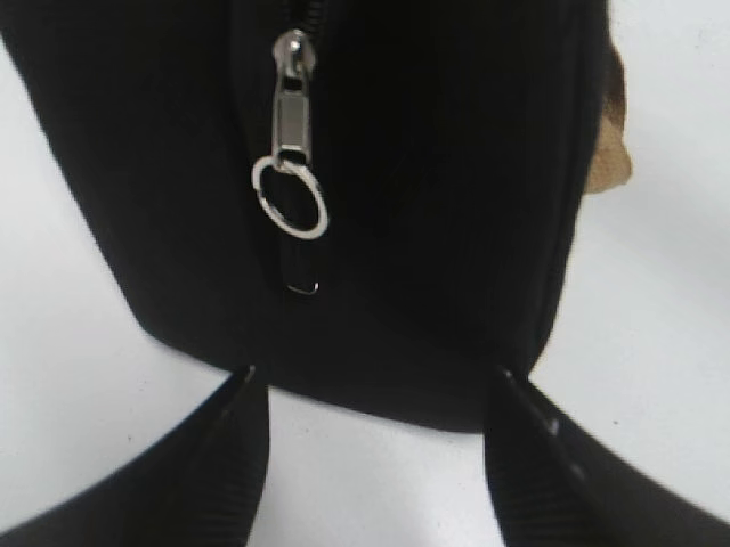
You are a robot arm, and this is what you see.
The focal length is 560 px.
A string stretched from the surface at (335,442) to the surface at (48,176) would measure seven inches.
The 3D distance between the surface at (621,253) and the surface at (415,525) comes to five inches.
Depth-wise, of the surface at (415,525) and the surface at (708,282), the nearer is the surface at (415,525).
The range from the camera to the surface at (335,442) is eight inches.
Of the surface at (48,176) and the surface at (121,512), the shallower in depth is the surface at (121,512).
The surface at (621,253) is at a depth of nine inches.
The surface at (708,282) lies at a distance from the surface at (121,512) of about nine inches.
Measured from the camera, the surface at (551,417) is four inches away.
